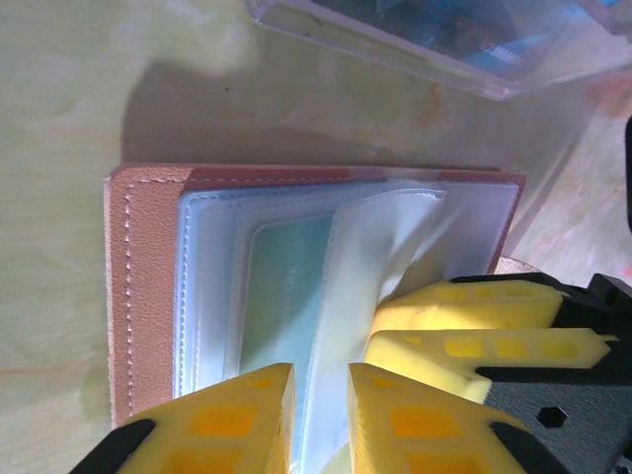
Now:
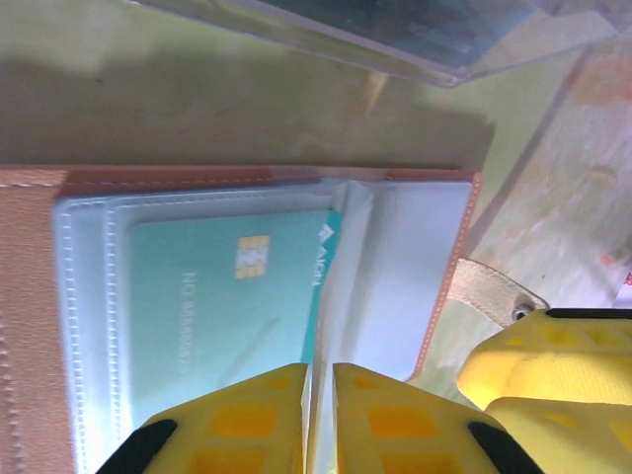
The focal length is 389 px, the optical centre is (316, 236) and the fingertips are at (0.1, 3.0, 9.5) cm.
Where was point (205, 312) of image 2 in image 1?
[298, 307]
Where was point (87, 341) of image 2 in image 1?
[191, 320]
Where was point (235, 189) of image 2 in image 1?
[319, 186]
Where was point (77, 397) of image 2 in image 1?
[179, 373]
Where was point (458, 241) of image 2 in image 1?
[501, 239]
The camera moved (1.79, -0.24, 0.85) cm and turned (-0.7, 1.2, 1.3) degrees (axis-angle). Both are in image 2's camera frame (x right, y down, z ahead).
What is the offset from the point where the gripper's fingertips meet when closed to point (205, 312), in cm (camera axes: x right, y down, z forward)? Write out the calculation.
Match in image 1: (298, 307)
Lens distortion: small
With the camera's turn undone = (298, 307) rotated by (0.7, -1.2, -1.3) degrees = (291, 303)
Disparity in x = 291 - 205 = 86 px
Pixels from centre = 291 - 316 = -25 px
Depth = (focal length * move right - pixels from centre * move ahead) / disparity = (389 * 1.79 - (-25) * 0.85) / 86 = (696.31 - (-21.25)) / 86 = 717.56 / 86 = 8.3 cm
Right of the camera = (x - centre x) * depth / focal length = (205 - 316) * 8.3 / 389 = -2.4 cm
Down from the camera = (y - centre y) * depth / focal length = (312 - 236) * 8.3 / 389 = 1.6 cm
Offset = (right, down, depth) - fingertips = (-2.4, 1.6, 8.3) - (0.1, 3.0, 9.5) = (-2.5, -1.4, -1.2) cm
Between the fingers? maybe
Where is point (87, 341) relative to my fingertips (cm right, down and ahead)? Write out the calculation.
Match in image 1: (191, 320)
Lens distortion: small
With the camera's turn undone = (191, 320) rotated by (0.7, -1.2, -1.3) degrees = (184, 319)
Disparity in x = 184 - 87 = 97 px
Pixels from centre = 184 - 316 = -132 px
Depth = (focal length * move right - pixels from centre * move ahead) / disparity = (389 * 1.79 - (-132) * 0.85) / 97 = (696.31 - (-112.2)) / 97 = 808.51 / 97 = 8.3 cm
Right of the camera = (x - centre x) * depth / focal length = (87 - 316) * 8.3 / 389 = -4.9 cm
Down from the camera = (y - centre y) * depth / focal length = (341 - 236) * 8.3 / 389 = 2.2 cm
Offset = (right, down, depth) - fingertips = (-4.9, 2.2, 8.3) - (0.1, 3.0, 9.5) = (-5.0, -0.8, -1.2) cm
Between the fingers? no
